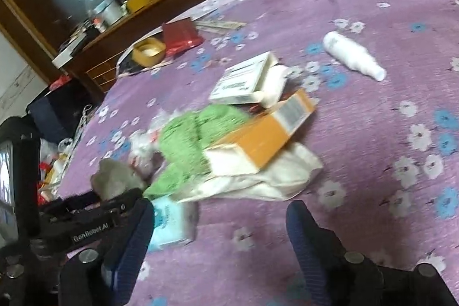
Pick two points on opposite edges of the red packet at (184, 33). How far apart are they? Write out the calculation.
Real size ≈ 8.0 cm
Edges: (163, 41), (197, 30)
Size in pixels = √((197 − 163)² + (41 − 30)²) = 36 px
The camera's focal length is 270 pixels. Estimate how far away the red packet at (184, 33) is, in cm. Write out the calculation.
Distance from the camera = focal length × real size ÷ size in pixels = 270 × 8.0 ÷ 36 = 60.0 cm
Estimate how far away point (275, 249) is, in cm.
18.7
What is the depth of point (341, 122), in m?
0.23
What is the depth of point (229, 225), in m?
0.22
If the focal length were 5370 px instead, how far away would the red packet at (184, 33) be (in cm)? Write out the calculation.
Distance from the camera = focal length × real size ÷ size in pixels = 5370 × 8.0 ÷ 36 = 1193.3 cm
